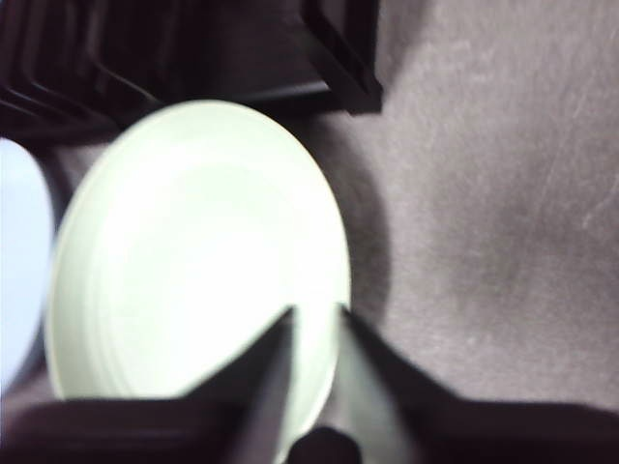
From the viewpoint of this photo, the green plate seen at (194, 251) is 24.1 cm away.
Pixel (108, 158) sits 24.4 cm from the camera.
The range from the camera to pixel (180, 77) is 25.7 cm.
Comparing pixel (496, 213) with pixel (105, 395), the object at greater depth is pixel (105, 395).
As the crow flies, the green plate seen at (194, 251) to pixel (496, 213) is 15.5 cm.
